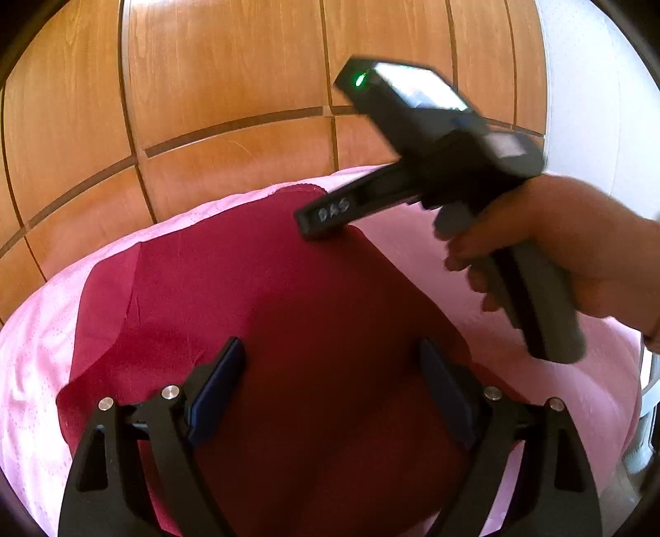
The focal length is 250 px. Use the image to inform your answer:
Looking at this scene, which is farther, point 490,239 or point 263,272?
point 263,272

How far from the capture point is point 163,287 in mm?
155

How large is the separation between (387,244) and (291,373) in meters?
0.143

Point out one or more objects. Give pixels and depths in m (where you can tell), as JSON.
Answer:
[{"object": "pink quilted bedcover", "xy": [37, 355]}, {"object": "dark red garment", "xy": [256, 298], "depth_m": 0.140}]

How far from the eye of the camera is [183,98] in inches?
11.82

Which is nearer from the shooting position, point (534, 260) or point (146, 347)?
point (534, 260)

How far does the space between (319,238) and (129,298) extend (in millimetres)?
153

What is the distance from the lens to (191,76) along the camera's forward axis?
0.283m

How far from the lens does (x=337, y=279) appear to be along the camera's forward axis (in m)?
0.141

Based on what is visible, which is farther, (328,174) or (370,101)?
(328,174)

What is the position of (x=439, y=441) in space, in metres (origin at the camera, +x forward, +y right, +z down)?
(0.080, 0.045, 0.068)

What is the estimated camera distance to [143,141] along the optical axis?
1.007ft

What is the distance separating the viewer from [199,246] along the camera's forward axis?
17.9 centimetres

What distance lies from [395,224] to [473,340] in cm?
14.0

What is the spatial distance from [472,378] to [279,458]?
8.1 cm

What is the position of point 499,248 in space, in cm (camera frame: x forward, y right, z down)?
(8.6, 6.9, -1.0)

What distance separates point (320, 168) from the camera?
48.5 centimetres

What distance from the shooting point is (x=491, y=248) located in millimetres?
85
